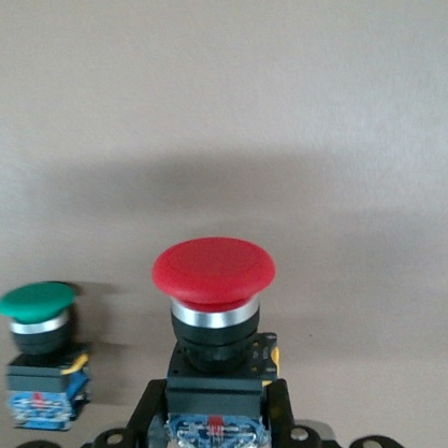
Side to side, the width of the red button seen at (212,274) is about 0.041 m.
